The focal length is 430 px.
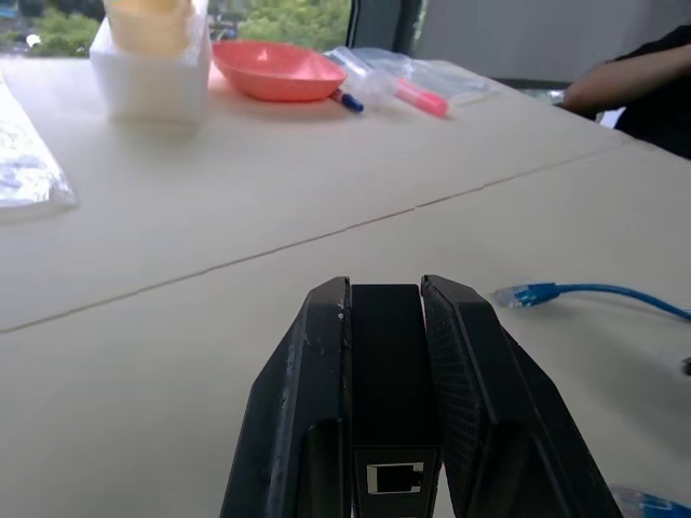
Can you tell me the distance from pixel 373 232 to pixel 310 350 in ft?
0.805

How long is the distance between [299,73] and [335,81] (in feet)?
0.267

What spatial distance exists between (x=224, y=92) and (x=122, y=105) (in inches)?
5.10

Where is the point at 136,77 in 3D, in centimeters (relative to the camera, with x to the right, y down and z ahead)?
(-17.8, -15.8, 36.1)

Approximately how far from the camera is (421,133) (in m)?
0.482

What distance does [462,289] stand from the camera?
84mm

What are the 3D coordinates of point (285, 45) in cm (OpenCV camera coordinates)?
(-7.5, -27.4, 53.8)

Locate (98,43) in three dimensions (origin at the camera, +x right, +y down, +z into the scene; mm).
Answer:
(-207, -183, 353)

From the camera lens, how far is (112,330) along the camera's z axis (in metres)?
0.202

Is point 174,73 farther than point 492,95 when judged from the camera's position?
No

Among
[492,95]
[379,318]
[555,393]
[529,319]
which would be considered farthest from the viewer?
[492,95]

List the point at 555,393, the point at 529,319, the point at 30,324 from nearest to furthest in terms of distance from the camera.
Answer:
the point at 555,393
the point at 30,324
the point at 529,319

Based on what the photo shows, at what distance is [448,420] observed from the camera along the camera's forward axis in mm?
67

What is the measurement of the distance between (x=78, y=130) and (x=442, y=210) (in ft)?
1.013

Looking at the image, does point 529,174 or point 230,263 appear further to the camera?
point 529,174

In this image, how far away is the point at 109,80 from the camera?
361 mm

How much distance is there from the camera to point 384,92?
1.763ft

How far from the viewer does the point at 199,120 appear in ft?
1.326

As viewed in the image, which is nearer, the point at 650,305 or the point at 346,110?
the point at 650,305

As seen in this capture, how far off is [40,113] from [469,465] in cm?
43.6

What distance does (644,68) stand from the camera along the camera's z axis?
31.65 inches

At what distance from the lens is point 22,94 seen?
0.384 m

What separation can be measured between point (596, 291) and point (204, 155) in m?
0.319
